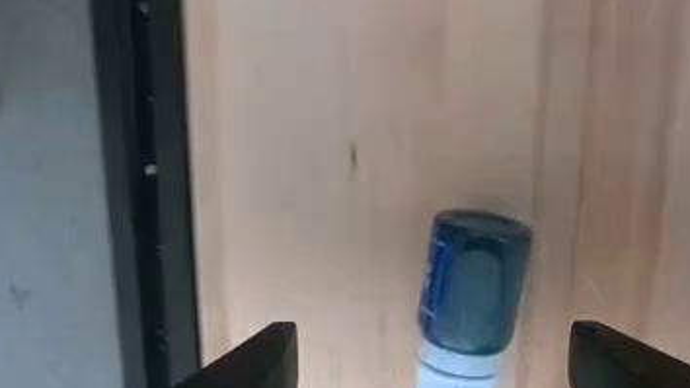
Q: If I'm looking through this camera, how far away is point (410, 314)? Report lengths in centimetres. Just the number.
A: 13.1
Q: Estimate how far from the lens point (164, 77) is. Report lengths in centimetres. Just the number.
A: 13.4
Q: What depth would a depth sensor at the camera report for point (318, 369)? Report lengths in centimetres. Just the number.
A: 13.7
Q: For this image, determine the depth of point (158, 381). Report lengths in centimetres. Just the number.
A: 14.6
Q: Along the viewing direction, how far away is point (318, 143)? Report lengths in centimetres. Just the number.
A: 13.0
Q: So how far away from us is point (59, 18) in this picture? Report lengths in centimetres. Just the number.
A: 13.8
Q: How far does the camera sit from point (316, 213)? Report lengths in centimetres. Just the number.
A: 13.2
